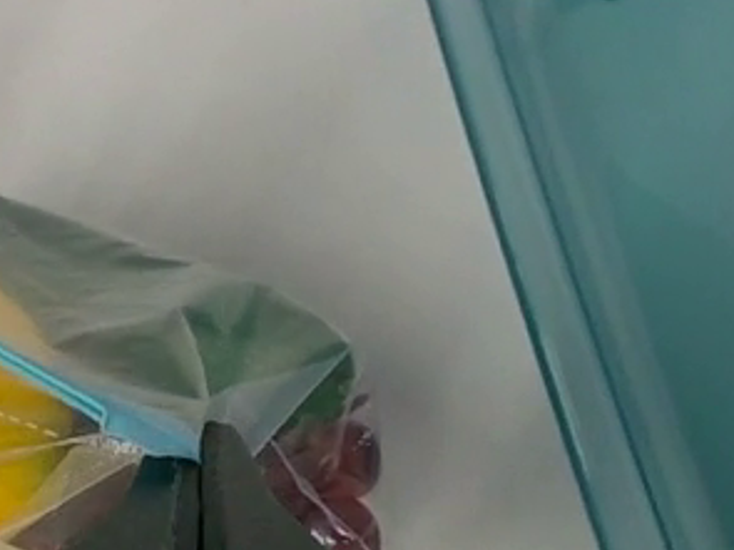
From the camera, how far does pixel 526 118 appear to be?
268 millimetres

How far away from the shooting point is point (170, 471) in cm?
11.6

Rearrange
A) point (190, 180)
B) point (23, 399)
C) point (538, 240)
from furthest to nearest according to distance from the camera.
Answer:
point (190, 180)
point (538, 240)
point (23, 399)

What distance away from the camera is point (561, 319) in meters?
0.237

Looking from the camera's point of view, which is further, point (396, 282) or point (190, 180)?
point (190, 180)

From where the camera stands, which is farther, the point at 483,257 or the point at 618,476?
the point at 483,257

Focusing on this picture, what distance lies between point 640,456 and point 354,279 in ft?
0.441

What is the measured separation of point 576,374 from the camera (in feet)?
0.762

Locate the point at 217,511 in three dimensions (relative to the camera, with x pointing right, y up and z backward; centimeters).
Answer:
(-1.6, -2.6, -10.3)

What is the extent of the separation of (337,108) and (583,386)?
166mm

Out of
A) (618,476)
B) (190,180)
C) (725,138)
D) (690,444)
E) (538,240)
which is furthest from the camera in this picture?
(190,180)

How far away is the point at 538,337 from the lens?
0.238 meters

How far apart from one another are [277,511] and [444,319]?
22.6 cm

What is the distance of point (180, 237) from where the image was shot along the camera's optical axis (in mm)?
357

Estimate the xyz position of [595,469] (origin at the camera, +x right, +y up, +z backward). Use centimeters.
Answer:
(5.0, -4.3, -22.4)

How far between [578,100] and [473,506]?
0.457 feet

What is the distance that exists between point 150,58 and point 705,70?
0.200 meters

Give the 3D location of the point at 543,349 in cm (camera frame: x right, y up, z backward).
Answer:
(4.0, -1.8, -23.7)

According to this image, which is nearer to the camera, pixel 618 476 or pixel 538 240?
pixel 618 476

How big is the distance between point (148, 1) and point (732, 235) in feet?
0.771

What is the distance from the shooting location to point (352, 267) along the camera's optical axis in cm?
34.0

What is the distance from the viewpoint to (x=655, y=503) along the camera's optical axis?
22.2cm

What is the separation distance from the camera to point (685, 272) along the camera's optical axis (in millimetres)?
318
